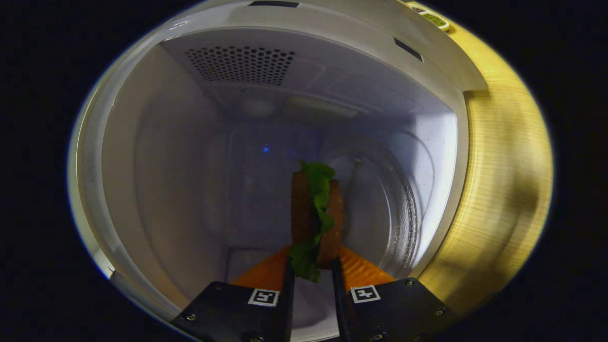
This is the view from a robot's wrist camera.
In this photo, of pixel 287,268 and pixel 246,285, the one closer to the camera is pixel 246,285.
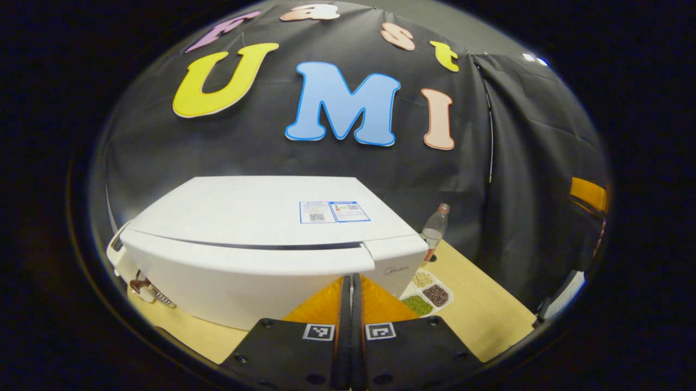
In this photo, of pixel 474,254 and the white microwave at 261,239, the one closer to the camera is the white microwave at 261,239.
